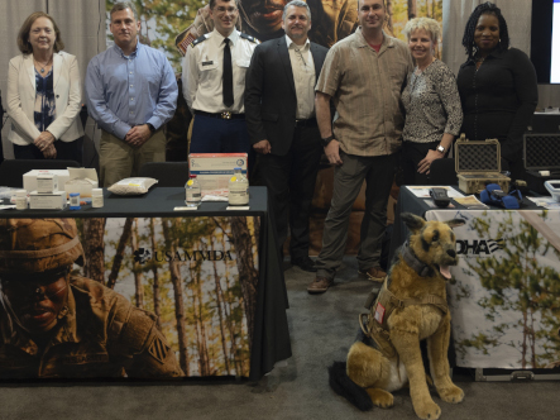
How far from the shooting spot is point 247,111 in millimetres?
3902

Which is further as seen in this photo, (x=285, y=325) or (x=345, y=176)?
(x=345, y=176)

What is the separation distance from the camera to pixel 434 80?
3.53m

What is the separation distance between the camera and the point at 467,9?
15.7 ft

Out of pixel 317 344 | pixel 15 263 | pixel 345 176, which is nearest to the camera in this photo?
pixel 15 263

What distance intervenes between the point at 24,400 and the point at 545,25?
167 inches

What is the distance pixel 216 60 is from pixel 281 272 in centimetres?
190

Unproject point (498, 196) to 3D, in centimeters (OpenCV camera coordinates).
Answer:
(86, -5, 251)

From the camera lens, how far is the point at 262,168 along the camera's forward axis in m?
3.98

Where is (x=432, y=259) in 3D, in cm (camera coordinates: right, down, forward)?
(53, 17, 219)

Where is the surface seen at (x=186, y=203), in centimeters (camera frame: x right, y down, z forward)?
(-38, -3, 259)

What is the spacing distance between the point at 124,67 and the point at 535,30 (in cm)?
300

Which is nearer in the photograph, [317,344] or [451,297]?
[451,297]

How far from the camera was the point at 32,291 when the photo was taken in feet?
7.95

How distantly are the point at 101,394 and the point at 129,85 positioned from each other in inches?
84.4

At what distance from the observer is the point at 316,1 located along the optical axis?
4.61 metres

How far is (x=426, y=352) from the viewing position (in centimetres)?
255

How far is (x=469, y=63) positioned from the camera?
3623mm

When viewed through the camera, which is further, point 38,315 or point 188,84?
point 188,84

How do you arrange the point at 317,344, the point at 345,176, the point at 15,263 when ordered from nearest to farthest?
the point at 15,263 → the point at 317,344 → the point at 345,176

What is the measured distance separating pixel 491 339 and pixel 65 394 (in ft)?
5.50

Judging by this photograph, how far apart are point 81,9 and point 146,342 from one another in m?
3.17

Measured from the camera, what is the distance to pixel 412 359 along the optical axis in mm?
2294
